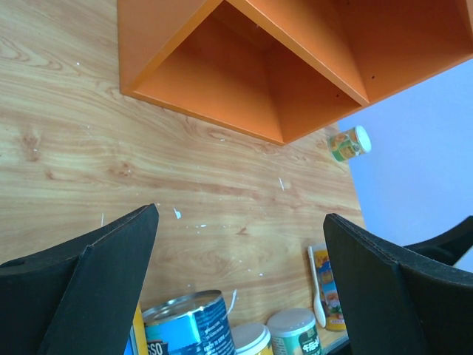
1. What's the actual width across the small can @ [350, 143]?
Probably around 7.1 cm.
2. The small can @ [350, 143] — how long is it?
About 10.3 cm.
